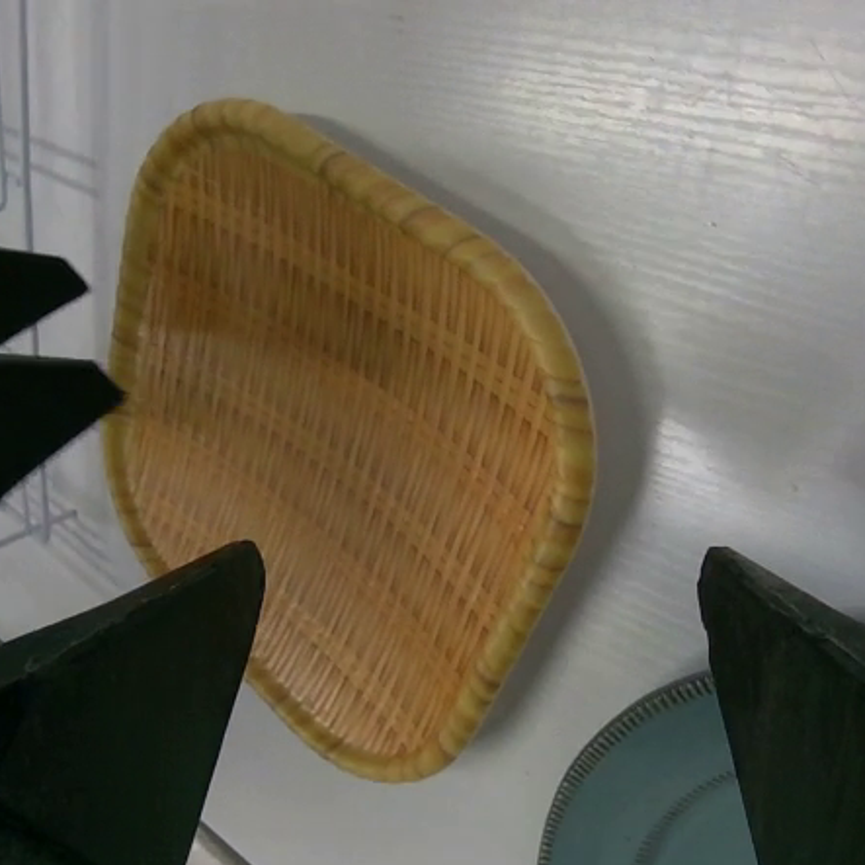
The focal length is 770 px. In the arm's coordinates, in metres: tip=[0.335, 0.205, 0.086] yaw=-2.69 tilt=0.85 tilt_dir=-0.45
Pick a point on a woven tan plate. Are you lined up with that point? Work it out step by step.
Woven tan plate: at (354, 381)
Spot straight below the gripper: (644, 478)
Error right in the image ≈ -0.096 m
Error up in the image ≈ 0.021 m
Image right, in the arm's axes = (cos(yaw), sin(yaw)) = (cos(-2.69), sin(-2.69)) = (-0.900, -0.436)
Image up, in the arm's axes = (-sin(yaw), cos(yaw)) = (0.436, -0.900)
Move = error right × image right + error up × image up = -0.096 × (-0.900, -0.436) + 0.021 × (0.436, -0.900) = (0.096, 0.023) m
Target = tip + move = (0.335, 0.205) + (0.096, 0.023) = (0.431, 0.228) m
Distance to move = √(0.096² + 0.023²) = 0.099 m
Lined up (within 0.02 m)? 0.099 ≥ 0.02, so no
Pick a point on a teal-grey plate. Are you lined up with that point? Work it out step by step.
Teal-grey plate: at (649, 854)
Spot straight below the gripper: (644, 478)
Error right in the image ≈ 0.010 m
Error up in the image ≈ -0.113 m
Image right, in the arm's axes = (cos(yaw), sin(yaw)) = (cos(-2.69), sin(-2.69)) = (-0.900, -0.436)
Image up, in the arm's axes = (-sin(yaw), cos(yaw)) = (0.436, -0.900)
Move = error right × image right + error up × image up = 0.010 × (-0.900, -0.436) + (-0.113) × (0.436, -0.900) = (-0.058, 0.097) m
Target = tip + move = (0.335, 0.205) + (-0.058, 0.097) = (0.277, 0.302) m
Distance to move = √((-0.058)² + 0.097²) = 0.113 m
Lined up (within 0.02 m)? 0.113 ≥ 0.02, so no
